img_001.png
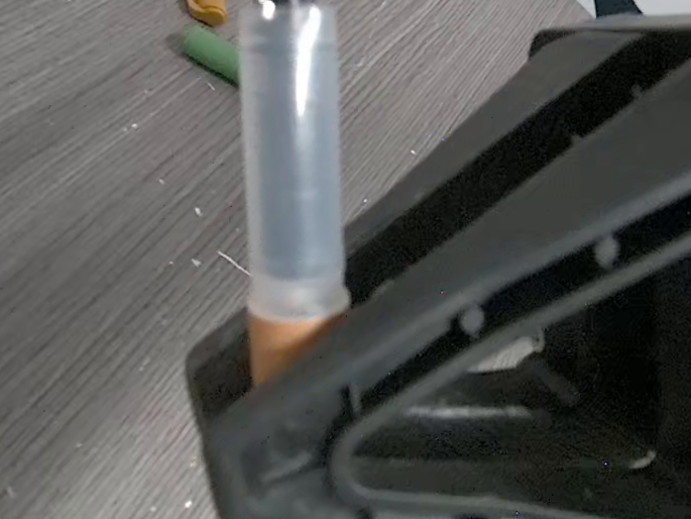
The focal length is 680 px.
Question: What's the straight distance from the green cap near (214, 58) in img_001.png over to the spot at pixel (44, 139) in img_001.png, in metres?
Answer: From the green cap near (214, 58) in img_001.png to the spot at pixel (44, 139) in img_001.png it is 0.09 meters.

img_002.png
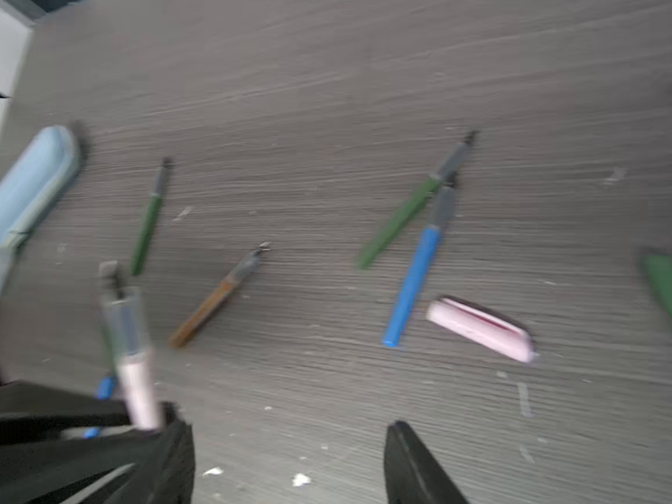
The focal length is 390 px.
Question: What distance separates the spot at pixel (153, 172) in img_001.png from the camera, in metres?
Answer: The range from the camera to the spot at pixel (153, 172) in img_001.png is 0.26 meters.

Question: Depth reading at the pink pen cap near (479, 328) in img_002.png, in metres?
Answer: From the lens, the pink pen cap near (479, 328) in img_002.png is about 0.26 meters away.

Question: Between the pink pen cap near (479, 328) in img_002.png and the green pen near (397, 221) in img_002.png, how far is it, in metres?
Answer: Going straight from the green pen near (397, 221) in img_002.png to the pink pen cap near (479, 328) in img_002.png covers 0.09 meters.

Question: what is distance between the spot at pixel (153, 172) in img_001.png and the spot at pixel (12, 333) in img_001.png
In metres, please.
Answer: Measured point to point, the spot at pixel (153, 172) in img_001.png and the spot at pixel (12, 333) in img_001.png are 0.08 meters apart.

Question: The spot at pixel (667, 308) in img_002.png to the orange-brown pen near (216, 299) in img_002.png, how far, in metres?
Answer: A straight line from the spot at pixel (667, 308) in img_002.png to the orange-brown pen near (216, 299) in img_002.png would be 0.30 meters long.

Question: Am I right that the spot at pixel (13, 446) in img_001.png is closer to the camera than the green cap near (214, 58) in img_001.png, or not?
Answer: yes

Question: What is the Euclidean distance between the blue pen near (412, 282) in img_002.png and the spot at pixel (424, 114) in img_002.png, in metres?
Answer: The distance of the blue pen near (412, 282) in img_002.png from the spot at pixel (424, 114) in img_002.png is about 0.13 meters.

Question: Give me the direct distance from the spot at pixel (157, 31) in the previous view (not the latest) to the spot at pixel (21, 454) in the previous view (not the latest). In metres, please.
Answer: Measured in 3D, the distance from the spot at pixel (157, 31) in the previous view (not the latest) to the spot at pixel (21, 454) in the previous view (not the latest) is 0.18 meters.

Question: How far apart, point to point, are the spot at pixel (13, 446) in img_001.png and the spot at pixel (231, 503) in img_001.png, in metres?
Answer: Between the spot at pixel (13, 446) in img_001.png and the spot at pixel (231, 503) in img_001.png, the distance is 0.15 meters.

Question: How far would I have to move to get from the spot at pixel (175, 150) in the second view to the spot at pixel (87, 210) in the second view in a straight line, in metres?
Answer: Taking depth into account, the spot at pixel (175, 150) in the second view and the spot at pixel (87, 210) in the second view are 0.14 meters apart.

